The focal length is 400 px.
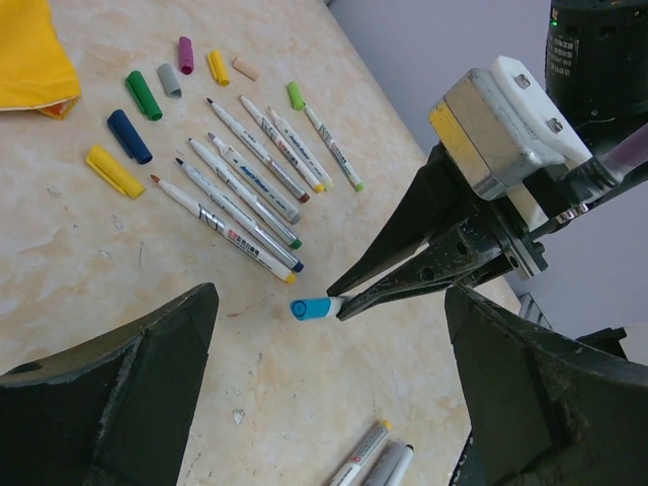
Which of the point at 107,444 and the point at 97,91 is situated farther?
the point at 97,91

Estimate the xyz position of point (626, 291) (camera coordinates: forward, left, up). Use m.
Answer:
(0.669, -0.508, -0.081)

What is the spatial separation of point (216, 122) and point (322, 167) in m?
0.124

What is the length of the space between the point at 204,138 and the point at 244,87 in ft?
0.377

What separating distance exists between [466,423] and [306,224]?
0.268 meters

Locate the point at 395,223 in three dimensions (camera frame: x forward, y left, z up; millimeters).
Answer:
(226, -38, 12)

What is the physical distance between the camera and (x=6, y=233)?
0.683 feet

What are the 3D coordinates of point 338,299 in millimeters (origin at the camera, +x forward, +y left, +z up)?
(257, -6, -36)

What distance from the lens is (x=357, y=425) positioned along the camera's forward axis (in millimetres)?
312

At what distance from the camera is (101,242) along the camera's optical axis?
0.242 meters

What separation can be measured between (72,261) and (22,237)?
0.027 m

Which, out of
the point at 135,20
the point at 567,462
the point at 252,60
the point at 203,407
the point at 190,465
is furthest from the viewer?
the point at 252,60

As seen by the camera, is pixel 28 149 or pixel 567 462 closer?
pixel 567 462

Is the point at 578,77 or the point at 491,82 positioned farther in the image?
the point at 578,77

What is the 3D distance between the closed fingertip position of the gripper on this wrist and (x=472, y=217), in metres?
0.081

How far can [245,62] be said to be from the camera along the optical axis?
1.460ft

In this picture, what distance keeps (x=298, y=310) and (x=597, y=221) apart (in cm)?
65.6

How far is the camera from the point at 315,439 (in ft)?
0.912

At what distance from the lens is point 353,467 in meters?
0.276

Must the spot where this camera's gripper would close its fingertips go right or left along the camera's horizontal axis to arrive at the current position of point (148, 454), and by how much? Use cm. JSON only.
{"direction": "left", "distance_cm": 4.5}

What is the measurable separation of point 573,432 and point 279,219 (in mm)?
302

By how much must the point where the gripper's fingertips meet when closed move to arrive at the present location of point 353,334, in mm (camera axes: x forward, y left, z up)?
(211, -21, -63)

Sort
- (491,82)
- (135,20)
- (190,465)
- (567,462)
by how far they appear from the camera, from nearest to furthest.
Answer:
(567,462) < (491,82) < (190,465) < (135,20)

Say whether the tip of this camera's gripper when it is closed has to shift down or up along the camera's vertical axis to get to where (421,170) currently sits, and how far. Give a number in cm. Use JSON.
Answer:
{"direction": "up", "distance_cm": 5.5}

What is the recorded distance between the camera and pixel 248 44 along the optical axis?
486 millimetres

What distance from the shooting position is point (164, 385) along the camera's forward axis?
10.4cm

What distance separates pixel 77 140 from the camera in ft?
0.863
